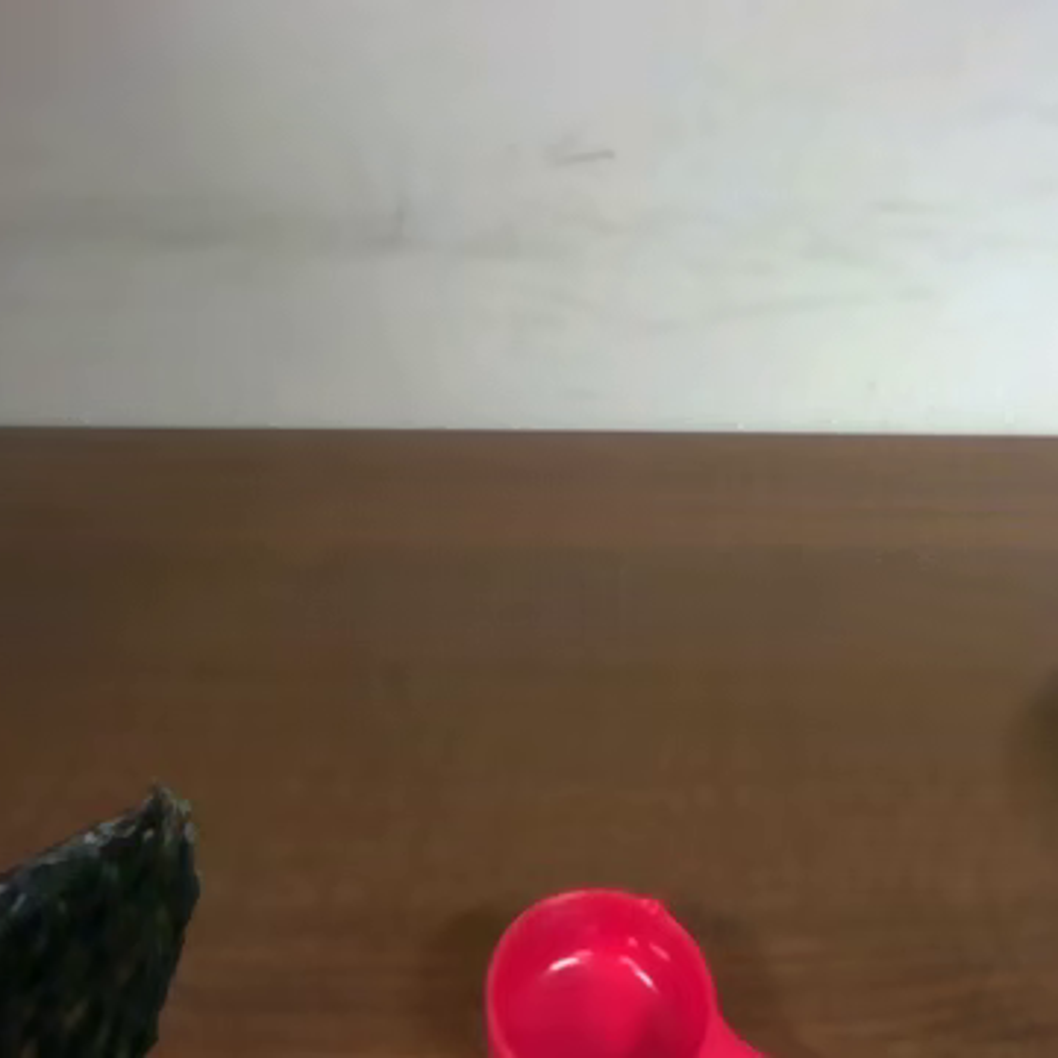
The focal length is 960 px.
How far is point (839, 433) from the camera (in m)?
0.64
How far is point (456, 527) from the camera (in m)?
0.52
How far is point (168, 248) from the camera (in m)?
0.58
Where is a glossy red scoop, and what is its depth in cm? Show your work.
Pixel: (598, 994)
Opposite edges: (489, 974), (709, 974)
Apparent size = 709 − 489 = 220 px
Physical size ≈ 5.8 cm
Distance = focal length × physical size ÷ apparent size = 960 × 5.8 ÷ 220 = 25.3 cm
